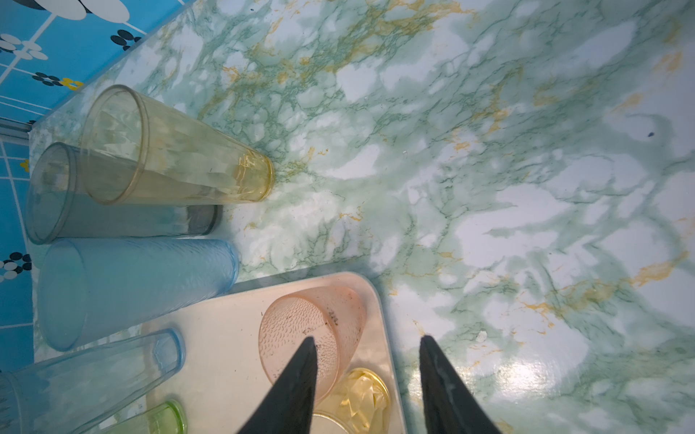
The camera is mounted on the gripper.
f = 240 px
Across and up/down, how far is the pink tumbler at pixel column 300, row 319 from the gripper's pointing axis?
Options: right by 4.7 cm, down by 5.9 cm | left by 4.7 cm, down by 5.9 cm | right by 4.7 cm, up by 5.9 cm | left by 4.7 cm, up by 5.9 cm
left by 4.7 cm, down by 5.9 cm

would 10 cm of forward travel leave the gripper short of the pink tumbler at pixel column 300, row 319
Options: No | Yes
No

